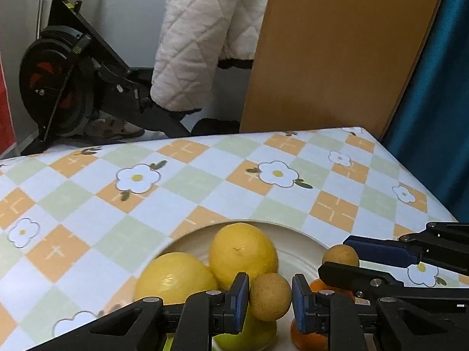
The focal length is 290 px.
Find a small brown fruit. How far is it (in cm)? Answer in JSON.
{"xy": [270, 297], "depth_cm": 14.6}
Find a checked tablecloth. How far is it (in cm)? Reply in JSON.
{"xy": [85, 230], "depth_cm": 25.0}
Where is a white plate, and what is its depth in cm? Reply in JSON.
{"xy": [294, 235], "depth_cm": 27.1}
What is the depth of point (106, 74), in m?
0.64
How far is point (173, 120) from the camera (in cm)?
95.3
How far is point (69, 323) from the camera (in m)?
0.18
